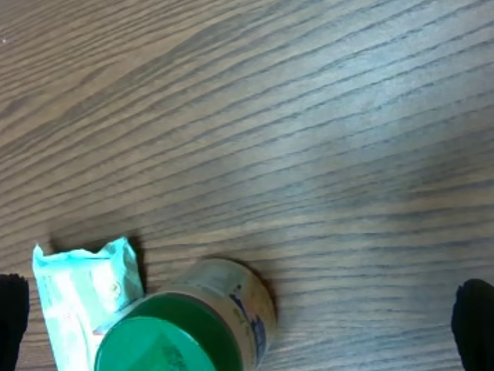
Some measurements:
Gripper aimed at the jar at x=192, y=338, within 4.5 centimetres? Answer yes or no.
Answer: No
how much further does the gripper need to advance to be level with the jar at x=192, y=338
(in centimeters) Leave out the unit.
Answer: 6.4
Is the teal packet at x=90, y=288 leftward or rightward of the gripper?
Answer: left
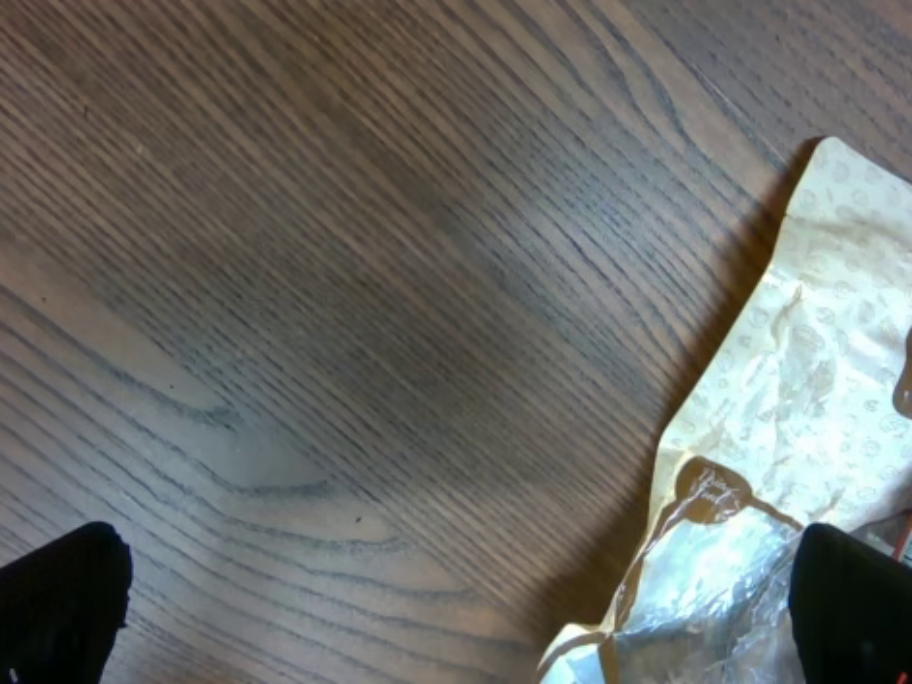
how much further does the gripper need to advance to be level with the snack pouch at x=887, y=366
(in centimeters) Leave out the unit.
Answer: 7.8
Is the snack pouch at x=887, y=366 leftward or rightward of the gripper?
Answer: right
